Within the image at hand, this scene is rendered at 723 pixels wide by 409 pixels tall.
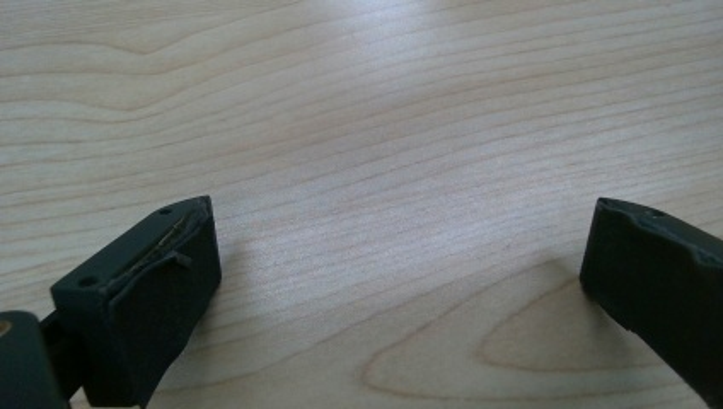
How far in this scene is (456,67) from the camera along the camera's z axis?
12.4 cm

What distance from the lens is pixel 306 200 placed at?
10.4 centimetres

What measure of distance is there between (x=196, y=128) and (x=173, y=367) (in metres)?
0.068

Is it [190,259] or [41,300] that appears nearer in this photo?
[190,259]

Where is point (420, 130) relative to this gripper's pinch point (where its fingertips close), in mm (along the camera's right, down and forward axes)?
(8, -25, 2)

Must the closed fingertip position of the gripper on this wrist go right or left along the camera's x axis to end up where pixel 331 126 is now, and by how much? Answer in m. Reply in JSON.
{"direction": "left", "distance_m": 0.019}

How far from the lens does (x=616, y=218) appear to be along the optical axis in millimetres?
72

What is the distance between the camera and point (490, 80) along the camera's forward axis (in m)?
0.122

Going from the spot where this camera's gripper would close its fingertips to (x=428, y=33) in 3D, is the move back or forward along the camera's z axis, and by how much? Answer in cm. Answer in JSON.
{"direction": "forward", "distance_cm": 1.9}

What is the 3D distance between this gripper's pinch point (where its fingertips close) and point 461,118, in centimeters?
3.6

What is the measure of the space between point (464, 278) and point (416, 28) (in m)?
0.090

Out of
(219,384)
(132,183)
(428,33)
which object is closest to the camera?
(219,384)

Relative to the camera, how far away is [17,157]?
0.110 m

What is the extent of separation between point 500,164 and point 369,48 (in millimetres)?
60

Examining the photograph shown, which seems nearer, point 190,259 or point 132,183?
point 190,259

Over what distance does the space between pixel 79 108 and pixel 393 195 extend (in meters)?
0.104

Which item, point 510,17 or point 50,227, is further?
point 510,17

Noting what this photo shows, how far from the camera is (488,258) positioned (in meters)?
0.097

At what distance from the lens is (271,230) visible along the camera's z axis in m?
0.100

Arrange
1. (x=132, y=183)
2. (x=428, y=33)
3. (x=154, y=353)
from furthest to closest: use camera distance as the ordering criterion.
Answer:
(x=428, y=33) → (x=132, y=183) → (x=154, y=353)

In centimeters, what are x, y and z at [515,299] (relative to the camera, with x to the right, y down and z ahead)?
(3.9, 2.4, 9.3)

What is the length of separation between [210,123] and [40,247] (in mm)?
56

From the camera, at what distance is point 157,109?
0.117 meters

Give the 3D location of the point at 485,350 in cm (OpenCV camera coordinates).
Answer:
(2.9, 3.5, 8.8)

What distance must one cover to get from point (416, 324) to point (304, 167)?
0.175 ft

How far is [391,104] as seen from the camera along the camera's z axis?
0.118 m

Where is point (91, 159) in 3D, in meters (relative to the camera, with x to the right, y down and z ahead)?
(-0.081, -0.014, 0.110)
